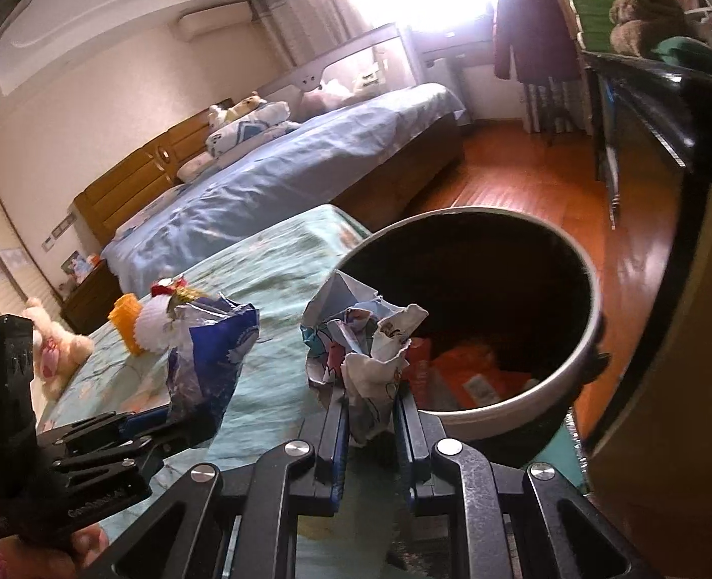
Question: Depth-wise, which is further back, pixel column 239, row 62 or the crumpled printed paper ball @ column 361, row 346? Reply in plain English.
Answer: Farther: pixel column 239, row 62

Question: The crumpled printed paper ball @ column 361, row 346 and the trash bin @ column 528, row 396: distance (meters)? Reply in plain English.
Answer: ~0.08 m

Question: Given the trash bin @ column 528, row 396 and pixel column 252, row 261, return the one closer to the camera. Reply in plain English.
Answer: The trash bin @ column 528, row 396 is in front.

Question: Find the distance between pixel column 356, row 451 and the camera. Give it in meters. Reply in plain English.
Answer: Looks like 0.17 m.

Question: depth from camera for pixel column 200, row 392
Give it in meters. Reply in plain English.
Answer: 0.15 m or so.

Question: Need depth of pixel column 601, row 243 from the camera. Give it in meters. Reply in plain English.
Answer: I'd estimate 0.82 m.

Question: Measure pixel column 356, row 451 to pixel column 200, row 392, straight line. Give it in meters. Reply in plain English.
Answer: Best guess: 0.10 m.

